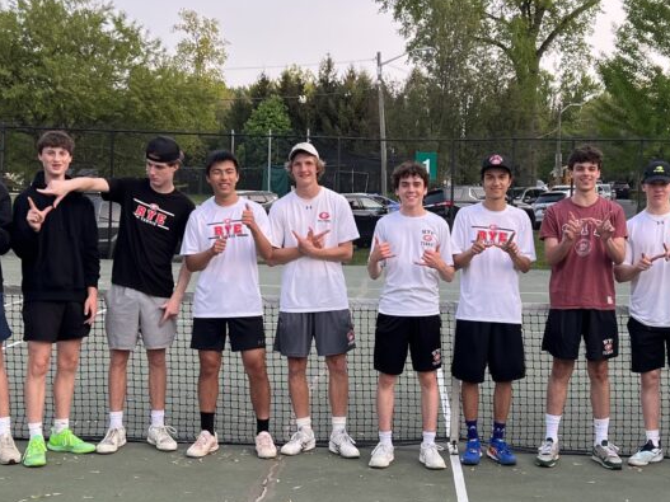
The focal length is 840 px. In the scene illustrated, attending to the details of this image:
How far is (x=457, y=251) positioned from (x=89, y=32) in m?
26.0

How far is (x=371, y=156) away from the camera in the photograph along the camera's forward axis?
2292cm

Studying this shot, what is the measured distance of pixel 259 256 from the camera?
5.33 m

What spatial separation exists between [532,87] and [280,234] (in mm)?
28433

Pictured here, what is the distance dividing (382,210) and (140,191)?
1646cm

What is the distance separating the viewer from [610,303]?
5.05m

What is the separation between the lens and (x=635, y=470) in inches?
195

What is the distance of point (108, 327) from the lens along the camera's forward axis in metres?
5.37

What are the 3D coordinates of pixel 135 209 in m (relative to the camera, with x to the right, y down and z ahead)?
(-1.22, -0.26, 5.31)

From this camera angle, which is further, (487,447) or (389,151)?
(389,151)

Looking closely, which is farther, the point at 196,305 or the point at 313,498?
the point at 196,305

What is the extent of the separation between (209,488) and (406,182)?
2.10 metres

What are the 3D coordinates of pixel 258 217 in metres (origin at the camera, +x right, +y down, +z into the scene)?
(-0.47, -0.21, 5.28)

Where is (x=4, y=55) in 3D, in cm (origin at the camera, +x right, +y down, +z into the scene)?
(-1036, -617, 2736)

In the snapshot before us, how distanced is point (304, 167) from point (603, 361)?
2.19 meters

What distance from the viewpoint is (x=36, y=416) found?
5.23 m

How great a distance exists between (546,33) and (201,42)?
27.4 m

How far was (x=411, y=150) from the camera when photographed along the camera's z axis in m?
25.2

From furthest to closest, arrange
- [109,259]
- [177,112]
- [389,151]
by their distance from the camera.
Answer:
1. [177,112]
2. [389,151]
3. [109,259]

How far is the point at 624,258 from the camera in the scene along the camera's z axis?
16.5 feet

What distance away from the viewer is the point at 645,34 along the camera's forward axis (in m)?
24.3

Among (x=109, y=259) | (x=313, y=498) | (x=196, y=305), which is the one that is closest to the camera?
(x=313, y=498)
